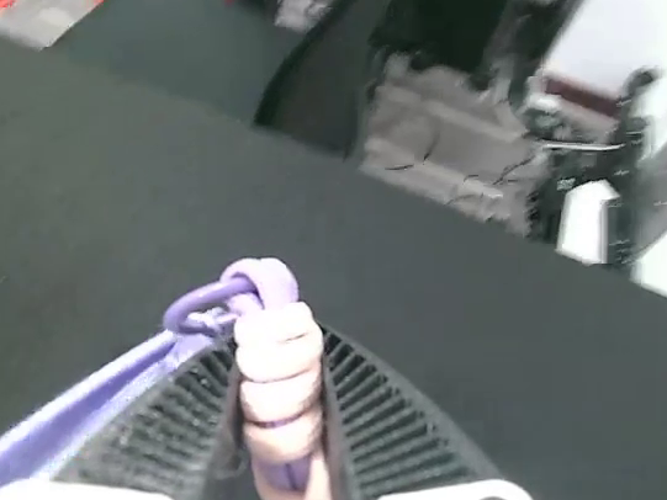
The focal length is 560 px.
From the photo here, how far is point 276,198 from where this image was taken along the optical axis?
0.42 m

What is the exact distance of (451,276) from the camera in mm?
413

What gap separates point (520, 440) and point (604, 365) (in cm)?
8.8

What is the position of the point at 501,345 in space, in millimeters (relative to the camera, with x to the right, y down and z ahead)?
(116, 66, 392)

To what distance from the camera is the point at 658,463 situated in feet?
1.21

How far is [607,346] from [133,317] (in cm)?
32.6

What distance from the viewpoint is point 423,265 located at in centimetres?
41.4

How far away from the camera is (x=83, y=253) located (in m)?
0.38

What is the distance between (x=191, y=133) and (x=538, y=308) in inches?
11.65

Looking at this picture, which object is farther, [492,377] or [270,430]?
[492,377]

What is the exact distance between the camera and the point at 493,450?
1.167ft

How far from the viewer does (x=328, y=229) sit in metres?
0.42

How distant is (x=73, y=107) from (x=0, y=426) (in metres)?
0.25

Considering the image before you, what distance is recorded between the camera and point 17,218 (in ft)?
1.26

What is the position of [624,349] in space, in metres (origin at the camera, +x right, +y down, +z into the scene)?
(0.206, 0.070, 0.406)

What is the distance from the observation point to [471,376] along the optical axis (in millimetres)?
377

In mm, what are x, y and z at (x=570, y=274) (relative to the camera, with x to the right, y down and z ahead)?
(179, 18, 430)

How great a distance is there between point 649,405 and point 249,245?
11.54 inches

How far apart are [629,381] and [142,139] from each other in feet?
1.30

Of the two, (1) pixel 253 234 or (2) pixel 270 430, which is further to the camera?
(1) pixel 253 234
